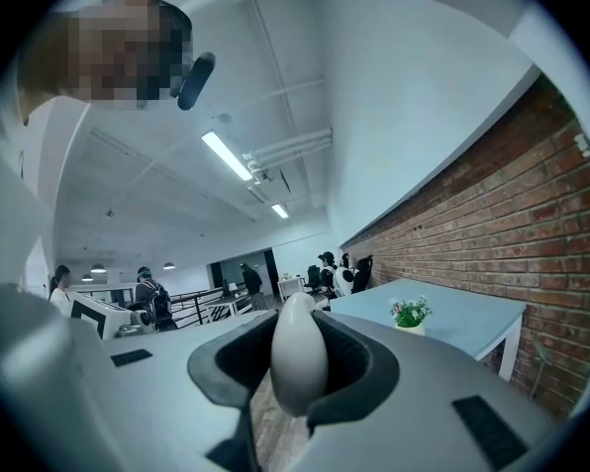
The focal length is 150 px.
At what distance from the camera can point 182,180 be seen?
257.5cm

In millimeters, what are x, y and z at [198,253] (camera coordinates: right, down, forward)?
(-3867, 710, 5389)

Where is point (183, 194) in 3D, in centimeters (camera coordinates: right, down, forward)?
(-265.3, -98.9, 303.0)

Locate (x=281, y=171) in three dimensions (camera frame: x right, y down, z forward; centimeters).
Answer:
(-26.3, -124.8, 275.5)

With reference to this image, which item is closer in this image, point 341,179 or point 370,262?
point 370,262

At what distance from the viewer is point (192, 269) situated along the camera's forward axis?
5.294 meters

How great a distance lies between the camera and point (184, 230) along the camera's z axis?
497.1 centimetres

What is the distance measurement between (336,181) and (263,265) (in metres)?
4.195

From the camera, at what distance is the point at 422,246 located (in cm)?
92.0

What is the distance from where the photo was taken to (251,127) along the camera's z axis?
6.151ft

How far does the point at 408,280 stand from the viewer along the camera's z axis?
115.7 cm

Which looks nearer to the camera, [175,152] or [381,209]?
[381,209]

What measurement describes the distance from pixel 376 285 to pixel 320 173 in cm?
267.0

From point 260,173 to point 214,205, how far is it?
2282 millimetres

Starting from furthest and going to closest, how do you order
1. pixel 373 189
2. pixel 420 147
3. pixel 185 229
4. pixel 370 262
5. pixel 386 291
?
pixel 185 229
pixel 370 262
pixel 373 189
pixel 386 291
pixel 420 147

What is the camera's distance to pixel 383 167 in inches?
37.16

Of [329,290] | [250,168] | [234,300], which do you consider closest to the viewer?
[329,290]

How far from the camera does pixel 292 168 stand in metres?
3.010

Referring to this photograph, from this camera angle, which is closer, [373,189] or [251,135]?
[373,189]

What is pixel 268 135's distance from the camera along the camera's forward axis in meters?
2.106

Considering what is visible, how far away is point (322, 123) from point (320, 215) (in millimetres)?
3793

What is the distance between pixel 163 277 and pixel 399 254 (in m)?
8.322

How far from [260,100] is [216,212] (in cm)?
378.0
